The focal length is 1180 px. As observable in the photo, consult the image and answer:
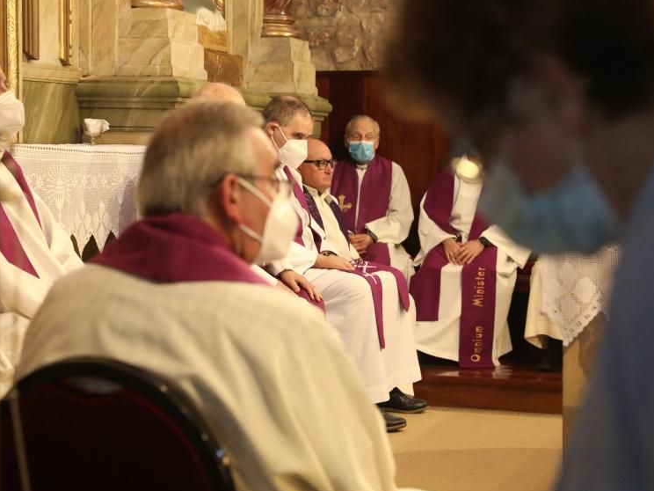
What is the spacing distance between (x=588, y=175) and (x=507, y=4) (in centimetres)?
17

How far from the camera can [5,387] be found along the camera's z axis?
3.66m

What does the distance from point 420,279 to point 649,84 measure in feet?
21.0

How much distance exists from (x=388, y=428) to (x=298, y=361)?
405 cm

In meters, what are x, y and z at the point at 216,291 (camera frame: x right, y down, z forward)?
(-0.18, 0.08, 1.96)

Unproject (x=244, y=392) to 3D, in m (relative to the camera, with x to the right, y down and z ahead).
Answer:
(-0.13, 0.23, 1.88)

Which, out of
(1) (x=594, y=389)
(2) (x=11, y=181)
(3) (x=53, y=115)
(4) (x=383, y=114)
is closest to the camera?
(1) (x=594, y=389)

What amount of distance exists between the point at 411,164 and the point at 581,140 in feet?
26.3

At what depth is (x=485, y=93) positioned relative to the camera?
1077 mm

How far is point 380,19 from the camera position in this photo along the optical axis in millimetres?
9347

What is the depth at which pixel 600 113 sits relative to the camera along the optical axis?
1.03 meters

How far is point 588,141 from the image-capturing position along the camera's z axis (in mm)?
1046

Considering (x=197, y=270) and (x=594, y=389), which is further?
(x=197, y=270)

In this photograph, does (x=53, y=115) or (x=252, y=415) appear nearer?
(x=252, y=415)

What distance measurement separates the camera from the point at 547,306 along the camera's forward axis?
533cm

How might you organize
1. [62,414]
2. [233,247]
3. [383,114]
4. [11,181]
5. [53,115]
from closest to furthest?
[62,414] → [233,247] → [11,181] → [53,115] → [383,114]

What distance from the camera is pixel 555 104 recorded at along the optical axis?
1045mm

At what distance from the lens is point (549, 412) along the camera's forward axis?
6.48m

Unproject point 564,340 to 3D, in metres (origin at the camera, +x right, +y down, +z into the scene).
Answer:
(1.06, 0.42, 5.23)

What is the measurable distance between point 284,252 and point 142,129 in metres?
4.10

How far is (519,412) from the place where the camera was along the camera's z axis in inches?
257

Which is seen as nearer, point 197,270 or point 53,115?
point 197,270

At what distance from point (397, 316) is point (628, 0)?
5508mm
